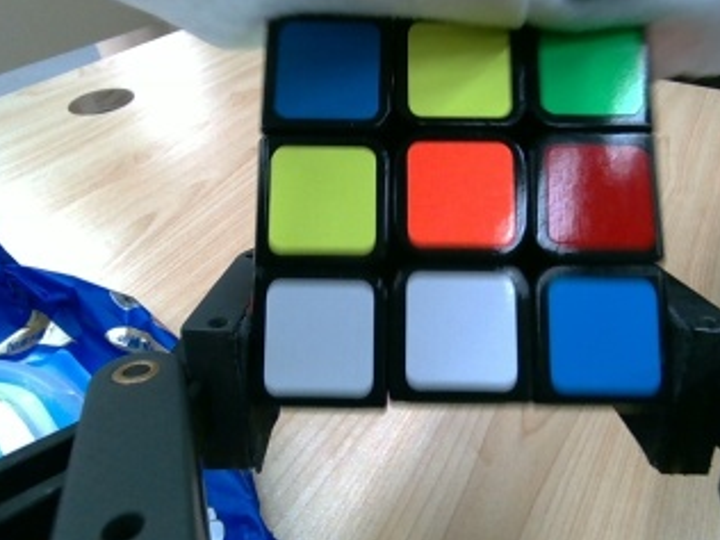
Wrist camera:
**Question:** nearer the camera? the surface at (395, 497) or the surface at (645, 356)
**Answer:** The surface at (645, 356)

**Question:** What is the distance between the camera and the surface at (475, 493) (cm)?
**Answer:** 15.7 cm

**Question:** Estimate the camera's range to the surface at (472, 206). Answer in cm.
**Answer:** 7.1 cm

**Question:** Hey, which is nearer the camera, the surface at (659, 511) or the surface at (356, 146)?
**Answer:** The surface at (356, 146)

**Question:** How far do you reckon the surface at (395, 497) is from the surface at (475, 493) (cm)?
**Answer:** 2.6 cm

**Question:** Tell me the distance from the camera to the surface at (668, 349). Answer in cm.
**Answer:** 7.1 cm

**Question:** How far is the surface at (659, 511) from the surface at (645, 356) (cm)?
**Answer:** 11.2 cm

